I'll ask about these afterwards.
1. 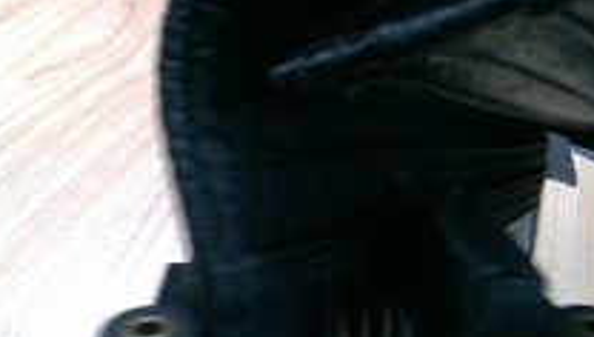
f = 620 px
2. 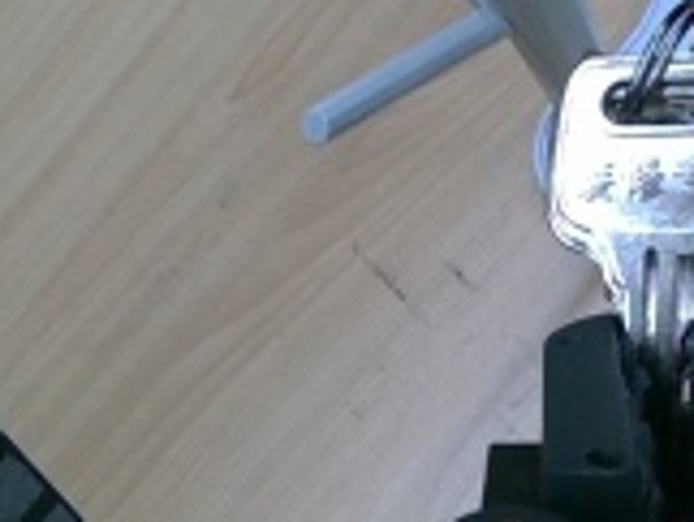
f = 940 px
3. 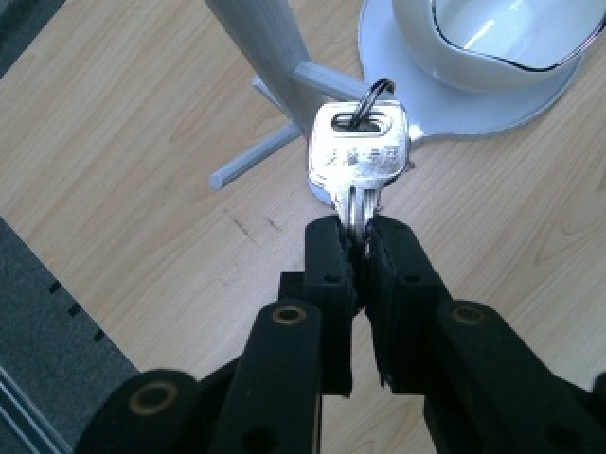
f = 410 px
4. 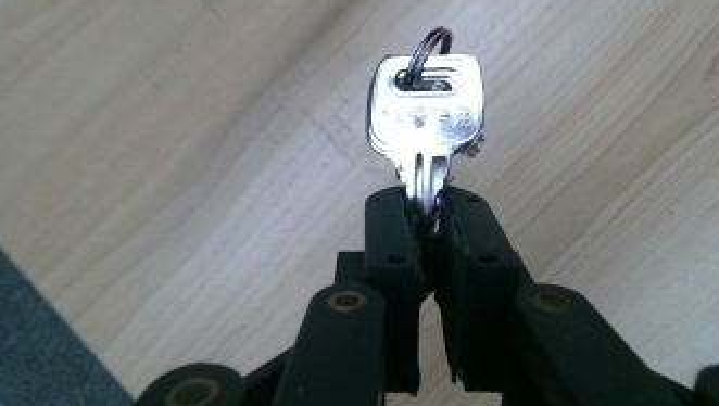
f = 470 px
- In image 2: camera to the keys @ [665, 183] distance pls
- The camera is 9.5 cm from the keys @ [665, 183].
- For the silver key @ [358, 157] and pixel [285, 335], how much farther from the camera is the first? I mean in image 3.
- 2.9 cm.
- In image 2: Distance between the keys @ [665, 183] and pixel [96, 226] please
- Close to 33.5 cm.
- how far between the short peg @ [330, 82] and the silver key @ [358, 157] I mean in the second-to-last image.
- It comes to 3.2 cm.
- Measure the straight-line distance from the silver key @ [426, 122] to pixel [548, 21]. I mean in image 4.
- Looks like 13.2 cm.
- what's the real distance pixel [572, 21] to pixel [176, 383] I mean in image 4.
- It comes to 20.4 cm.
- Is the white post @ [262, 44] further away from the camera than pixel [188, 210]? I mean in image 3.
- nope
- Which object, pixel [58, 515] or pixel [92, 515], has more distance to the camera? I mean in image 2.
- The farther one is pixel [58, 515].
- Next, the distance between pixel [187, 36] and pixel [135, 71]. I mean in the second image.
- I get 2.6 cm.
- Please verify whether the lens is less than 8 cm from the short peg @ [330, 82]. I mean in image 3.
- nope
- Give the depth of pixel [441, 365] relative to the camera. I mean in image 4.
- It's about 20.0 cm away.
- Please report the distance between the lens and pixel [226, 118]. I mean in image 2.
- About 39.0 cm from the camera.
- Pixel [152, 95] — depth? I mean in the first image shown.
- Its depth is about 34.1 cm.
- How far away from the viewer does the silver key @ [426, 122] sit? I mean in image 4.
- Looks like 10.1 cm.
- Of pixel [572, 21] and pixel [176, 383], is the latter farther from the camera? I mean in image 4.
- nope
